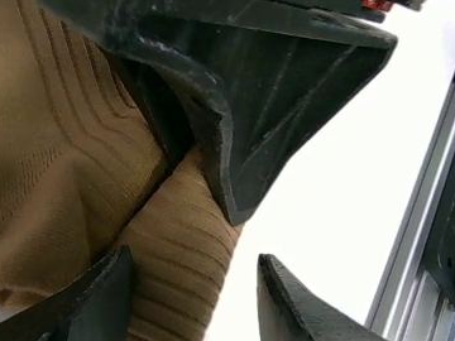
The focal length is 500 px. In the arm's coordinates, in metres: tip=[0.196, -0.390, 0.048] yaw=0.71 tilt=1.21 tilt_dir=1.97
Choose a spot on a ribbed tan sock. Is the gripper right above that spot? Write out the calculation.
Ribbed tan sock: at (36, 162)
Going straight down, the gripper lands at: (186, 263)
Gap right in the image ≈ -0.041 m
Gap up in the image ≈ 0.030 m
Image right, in the arm's axes = (cos(yaw), sin(yaw)) = (cos(0.71), sin(0.71)) = (0.758, 0.652)
Image up, in the arm's axes = (-sin(yaw), cos(yaw)) = (-0.652, 0.758)
Move = gap right · image right + gap up · image up = -0.041 · (0.758, 0.652) + 0.030 · (-0.652, 0.758) = (-0.051, -0.004) m
New position = tip + move = (0.196, -0.390) + (-0.051, -0.004) = (0.145, -0.394) m
Length of the move = √((-0.051)² + (-0.004)²) = 0.051 m
Lined up (within 0.02 m)? 0.051 ≥ 0.02, so no
